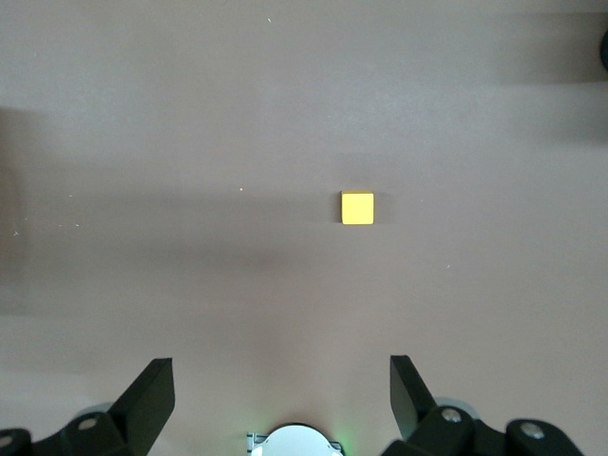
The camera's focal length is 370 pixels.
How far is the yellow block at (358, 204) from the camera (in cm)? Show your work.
Actual size ≈ 5.2 cm
Endpoints: (358, 191), (358, 223)
Size in pixels = 223 - 191 = 32 px
Depth = focal length × actual size / size in pixels = 370 × 5.2 / 32 = 60.1 cm
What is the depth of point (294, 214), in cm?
64.2
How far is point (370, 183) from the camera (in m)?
0.62
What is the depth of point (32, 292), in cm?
70.5
